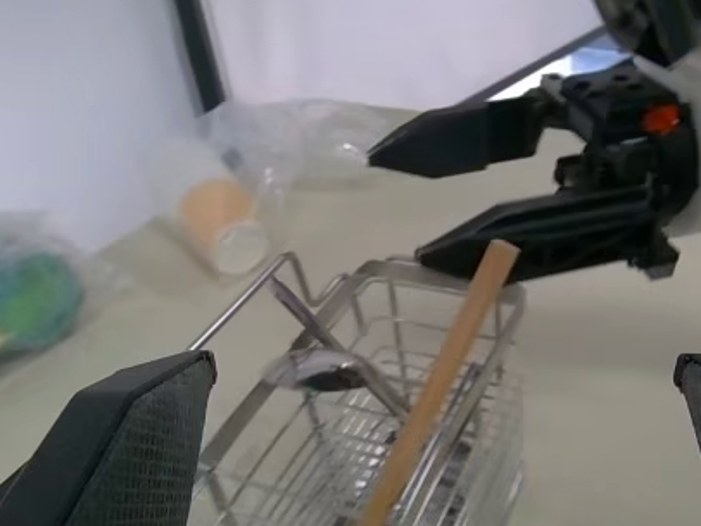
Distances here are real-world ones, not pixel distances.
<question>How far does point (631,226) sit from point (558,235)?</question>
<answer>about 2.7 centimeters</answer>
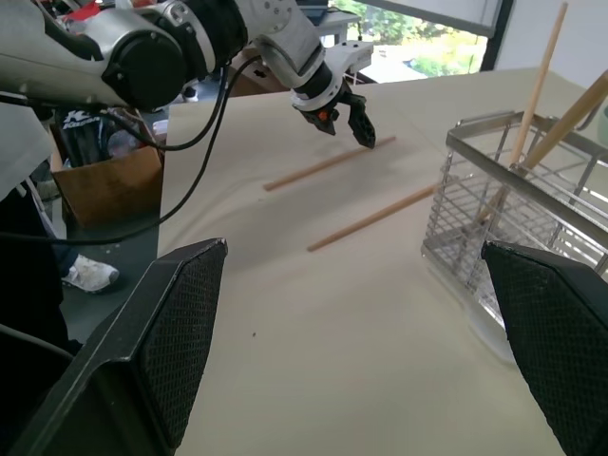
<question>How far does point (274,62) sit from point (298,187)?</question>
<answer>about 14.5 centimeters</answer>
